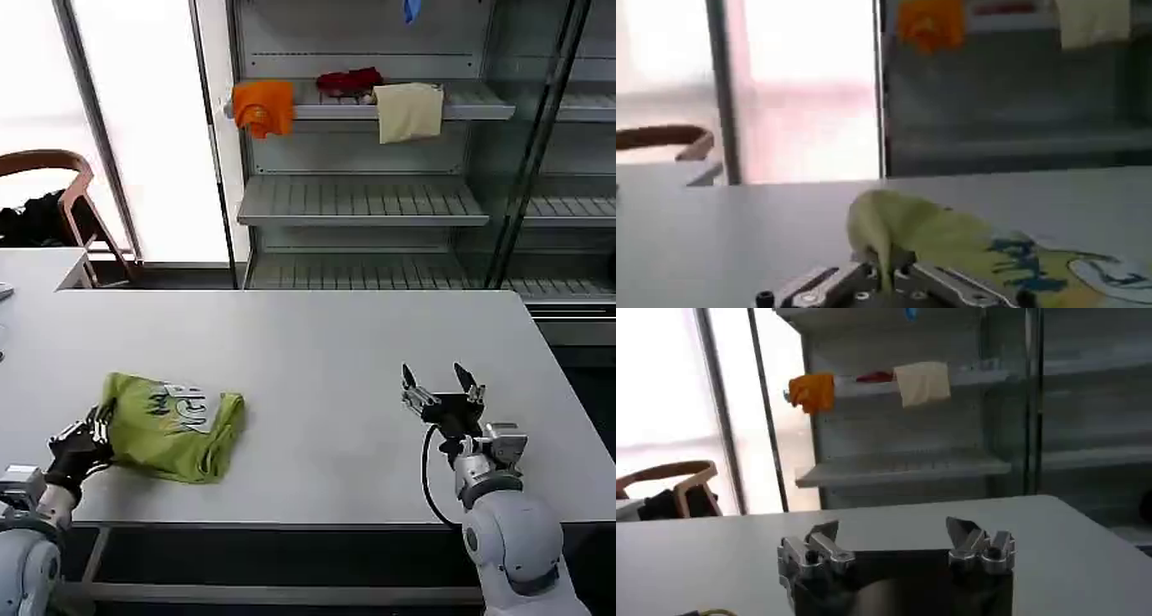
[request] Tell me how far into the scene the spot at pixel 1009,39 sits, measured from the camera.
[reply] 4.9ft.
[request] Between the spot at pixel 748,90 and the spot at pixel 1059,105, what's the distance?
[reply] 4.3ft.
[request] Estimate depth: the spot at pixel 722,12.
[reply] 5.5ft.
[request] Give me the direct distance from the spot at pixel 933,157 to the spot at pixel 1009,39.
[reply] 2.0ft.
[request] In this picture, how far from the camera is the spot at pixel 933,157?
[reply] 3.9ft.
[request] If I'm looking through this camera, how far away is the spot at pixel 1059,105?
[reply] 5.1ft.
[request] What's the depth to the spot at pixel 984,78?
[reply] 5.0ft.
[request] What's the distance to the spot at pixel 679,131 from the camera position?
[reply] 5.6ft.
